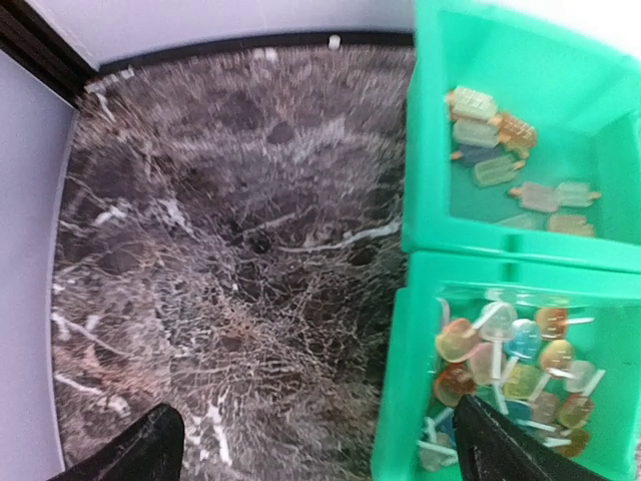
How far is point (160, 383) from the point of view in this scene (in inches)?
7.14

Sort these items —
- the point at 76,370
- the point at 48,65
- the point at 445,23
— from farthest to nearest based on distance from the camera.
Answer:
the point at 48,65, the point at 76,370, the point at 445,23

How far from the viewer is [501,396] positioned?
0.503 ft

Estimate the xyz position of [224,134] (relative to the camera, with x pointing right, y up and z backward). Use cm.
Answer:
(-5.5, 6.7, -20.3)

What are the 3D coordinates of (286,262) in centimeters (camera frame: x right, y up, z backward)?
(-1.4, -1.1, -18.8)

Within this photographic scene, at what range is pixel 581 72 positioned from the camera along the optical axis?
133mm

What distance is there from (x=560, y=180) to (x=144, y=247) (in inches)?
10.60

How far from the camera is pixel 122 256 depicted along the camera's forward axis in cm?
19.6

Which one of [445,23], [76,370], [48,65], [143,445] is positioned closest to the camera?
[143,445]

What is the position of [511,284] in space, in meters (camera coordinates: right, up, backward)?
(0.067, -0.014, -0.103)

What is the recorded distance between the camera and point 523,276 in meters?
0.103

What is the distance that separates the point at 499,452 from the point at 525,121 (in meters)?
0.200

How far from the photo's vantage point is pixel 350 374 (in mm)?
176

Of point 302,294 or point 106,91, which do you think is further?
point 106,91

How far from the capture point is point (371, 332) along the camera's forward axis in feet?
0.586

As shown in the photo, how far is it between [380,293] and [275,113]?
124 millimetres

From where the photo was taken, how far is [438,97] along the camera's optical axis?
114mm

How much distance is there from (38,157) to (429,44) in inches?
12.13

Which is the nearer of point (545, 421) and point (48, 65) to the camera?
point (545, 421)

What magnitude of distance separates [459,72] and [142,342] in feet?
0.796

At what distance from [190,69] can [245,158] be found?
0.290 feet

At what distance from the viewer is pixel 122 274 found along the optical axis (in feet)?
0.635
